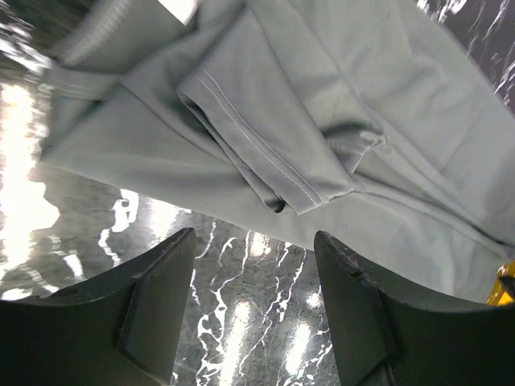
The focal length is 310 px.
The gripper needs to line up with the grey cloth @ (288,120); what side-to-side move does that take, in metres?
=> That's 0.023m right.
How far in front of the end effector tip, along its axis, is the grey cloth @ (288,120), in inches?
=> Around 4.2in to go.
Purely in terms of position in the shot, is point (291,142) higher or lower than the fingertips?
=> In the shot, point (291,142) appears higher than the fingertips.
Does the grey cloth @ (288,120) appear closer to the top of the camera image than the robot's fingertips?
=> Yes.
